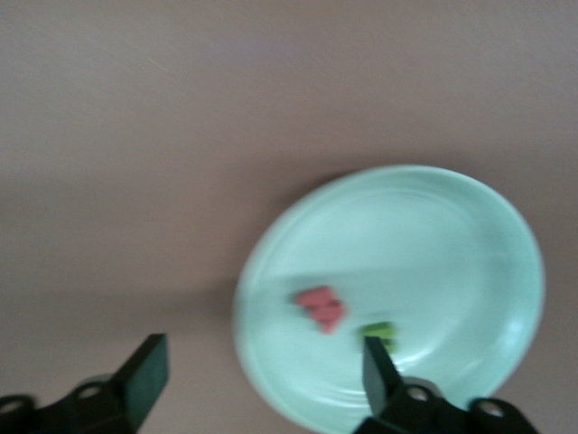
Up or down in image to aim the jaws at the green plate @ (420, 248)	up
jaw tips to the green plate forward along the tool axis	7.7 cm
the green plate lateral displacement relative to the gripper	10.0 cm right
